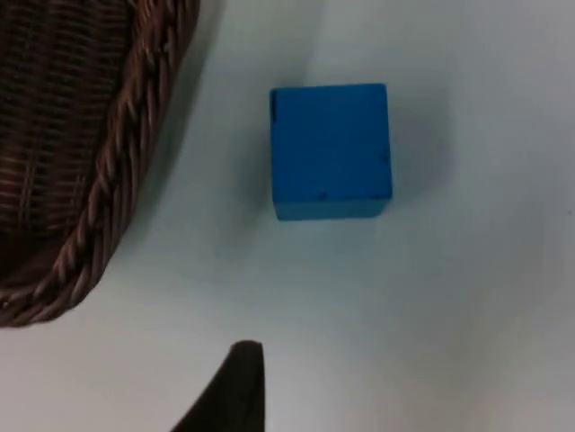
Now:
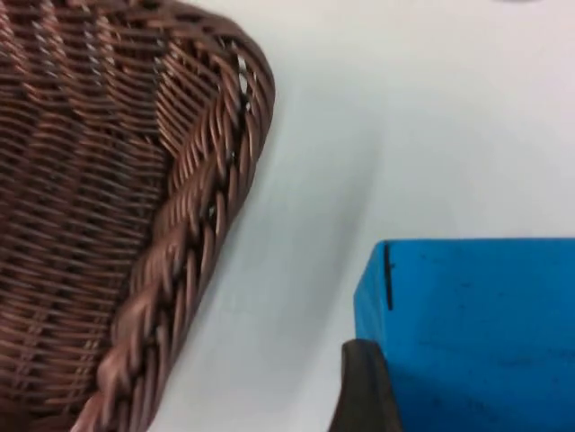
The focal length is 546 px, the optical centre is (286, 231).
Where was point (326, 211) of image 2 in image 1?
[281, 54]
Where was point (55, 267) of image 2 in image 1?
[42, 115]
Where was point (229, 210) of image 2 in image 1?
[179, 43]
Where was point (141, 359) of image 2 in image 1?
[116, 168]
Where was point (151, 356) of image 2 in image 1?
[124, 166]
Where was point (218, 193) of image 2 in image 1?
[169, 26]
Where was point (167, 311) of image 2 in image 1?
[134, 131]
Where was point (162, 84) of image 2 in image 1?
out of view
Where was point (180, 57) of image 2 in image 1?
out of view
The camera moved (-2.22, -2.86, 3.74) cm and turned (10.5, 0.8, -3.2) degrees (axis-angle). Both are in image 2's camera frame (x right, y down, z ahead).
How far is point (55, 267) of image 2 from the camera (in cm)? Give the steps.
Same point in image 1: (42, 115)
Lens distortion: small
Without the rotation = (42, 115) rotated by (-10.5, -0.8, 3.2) degrees = (43, 203)
Parallax in y = 203 - 267 = -64 px
Pixels from centre = 203 - 231 = -28 px
Depth = (focal length * move down - pixels from centre * move ahead) / parallax = (546 * (-2.86) - (-28) * 3.74) / (-64) = (-1561.56 - (-104.72)) / (-64) = -1456.84 / (-64) = 22.8 cm
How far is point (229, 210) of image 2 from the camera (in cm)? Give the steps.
Same point in image 1: (179, 43)
Lens distortion: small
Without the rotation = (179, 43) rotated by (-10.5, -0.8, 3.2) degrees = (184, 143)
Parallax in y = 143 - 210 = -67 px
Pixels from centre = 143 - 231 = -88 px
Depth = (focal length * move down - pixels from centre * move ahead) / parallax = (546 * (-2.86) - (-88) * 3.74) / (-67) = (-1561.56 - (-329.12)) / (-67) = -1232.44 / (-67) = 18.4 cm
